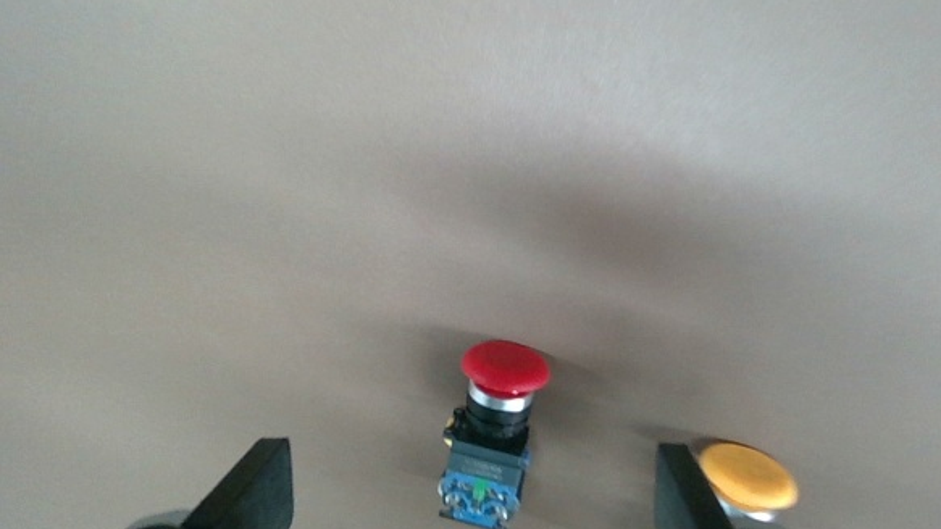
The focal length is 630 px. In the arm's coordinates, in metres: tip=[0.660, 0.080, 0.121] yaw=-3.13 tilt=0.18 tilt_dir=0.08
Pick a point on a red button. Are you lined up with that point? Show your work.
Red button: at (507, 370)
Going straight down, the gripper lands at: (542, 326)
Offset right in the image ~ -0.012 m
Offset up in the image ~ -0.014 m
Image right, in the arm's axes = (cos(yaw), sin(yaw)) = (cos(-3.13), sin(-3.13)) = (-1.000, -0.012)
Image up, in the arm's axes = (-sin(yaw), cos(yaw)) = (0.012, -1.000)
Move = offset right * image right + offset up * image up = -0.012 * (-1.000, -0.012) + (-0.014) * (0.012, -1.000) = (0.012, 0.014) m
New position = tip + move = (0.660, 0.080) + (0.012, 0.014) = (0.672, 0.094) m
Distance to move = sqrt(0.012**2 + 0.014**2) = 0.018 m
Lined up (within 0.02 m)? 0.018 < 0.02, so yes
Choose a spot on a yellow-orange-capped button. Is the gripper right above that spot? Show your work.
Yellow-orange-capped button: at (748, 478)
Going straight down, the gripper lands at: (542, 326)
Offset right in the image ~ 0.088 m
Offset up in the image ~ -0.055 m
Image right, in the arm's axes = (cos(yaw), sin(yaw)) = (cos(-3.13), sin(-3.13)) = (-1.000, -0.012)
Image up, in the arm's axes = (-sin(yaw), cos(yaw)) = (0.012, -1.000)
Move = offset right * image right + offset up * image up = 0.088 * (-1.000, -0.012) + (-0.055) * (0.012, -1.000) = (-0.089, 0.054) m
New position = tip + move = (0.660, 0.080) + (-0.089, 0.054) = (0.571, 0.134) m
Distance to move = sqrt((-0.089)**2 + 0.054**2) = 0.104 m
Lined up (within 0.02 m)? 0.104 >= 0.02, so no
